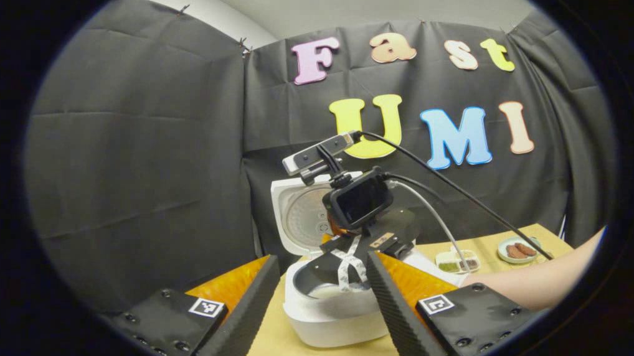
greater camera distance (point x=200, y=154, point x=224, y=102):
point x=224, y=102
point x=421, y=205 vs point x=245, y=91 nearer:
point x=421, y=205
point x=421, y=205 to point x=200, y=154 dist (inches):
41
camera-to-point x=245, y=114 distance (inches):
40
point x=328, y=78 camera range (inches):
37
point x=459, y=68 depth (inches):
28
